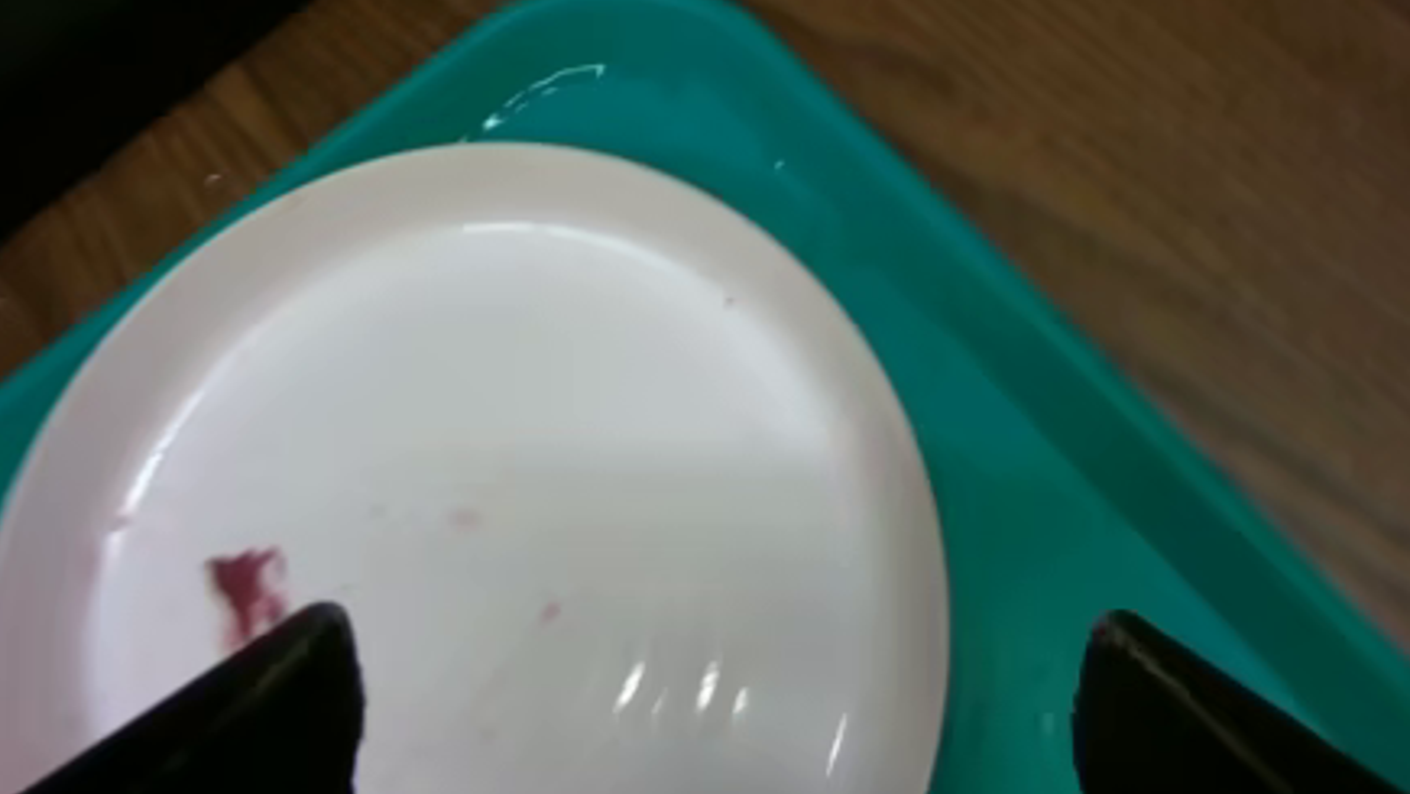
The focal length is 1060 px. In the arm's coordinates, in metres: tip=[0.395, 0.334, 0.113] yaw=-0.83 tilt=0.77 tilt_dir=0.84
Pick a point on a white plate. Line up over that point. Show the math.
White plate: at (465, 481)
Going straight down, the gripper lands at: (770, 659)
Error right in the image ≈ -0.064 m
Error up in the image ≈ 0.035 m
Image right, in the arm's axes = (cos(yaw), sin(yaw)) = (cos(-0.83), sin(-0.83)) = (0.675, -0.738)
Image up, in the arm's axes = (-sin(yaw), cos(yaw)) = (0.738, 0.675)
Move = error right * image right + error up * image up = -0.064 * (0.675, -0.738) + 0.035 * (0.738, 0.675) = (-0.017, 0.071) m
Target = tip + move = (0.395, 0.334) + (-0.017, 0.071) = (0.378, 0.405) m
Length of the move = sqrt((-0.017)^2 + 0.071^2) = 0.073 m
Lined up before the move (within 0.02 m)? 0.073 >= 0.02, so no
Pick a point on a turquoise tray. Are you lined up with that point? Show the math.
Turquoise tray: at (1048, 510)
Going straight down, the gripper lands at: (770, 659)
Error right in the image ≈ 0.055 m
Error up in the image ≈ 0.029 m
Image right, in the arm's axes = (cos(yaw), sin(yaw)) = (cos(-0.83), sin(-0.83)) = (0.675, -0.738)
Image up, in the arm's axes = (-sin(yaw), cos(yaw)) = (0.738, 0.675)
Move = error right * image right + error up * image up = 0.055 * (0.675, -0.738) + 0.029 * (0.738, 0.675) = (0.059, -0.021) m
Target = tip + move = (0.395, 0.334) + (0.059, -0.021) = (0.454, 0.313) m
Length of the move = sqrt(0.059^2 + (-0.021)^2) = 0.063 m
Lined up (within 0.02 m)? 0.063 >= 0.02, so no
